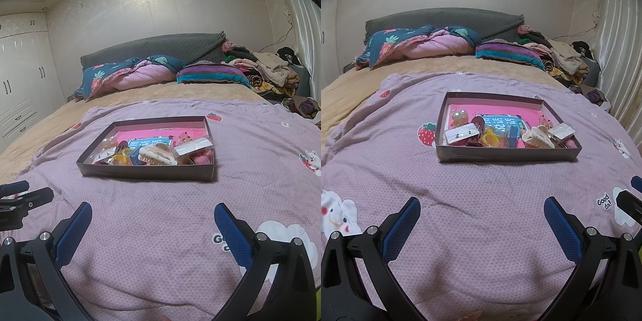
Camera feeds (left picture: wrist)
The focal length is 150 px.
Range to the shallow dark box near (146, 172)? about 28.6 centimetres
depth of point (150, 128) about 47.6 centimetres
Which is further off, point (110, 73) or point (193, 211)? point (110, 73)
What's the depth to point (92, 71)? about 119.4 centimetres
Is it point (141, 89) or point (45, 107) that's closer to the camera? point (141, 89)
distance camera point (64, 214) about 24.0 centimetres
